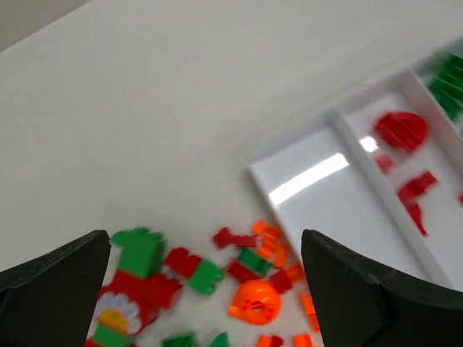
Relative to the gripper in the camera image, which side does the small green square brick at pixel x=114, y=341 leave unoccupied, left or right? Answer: right
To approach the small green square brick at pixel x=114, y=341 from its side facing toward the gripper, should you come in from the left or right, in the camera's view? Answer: right
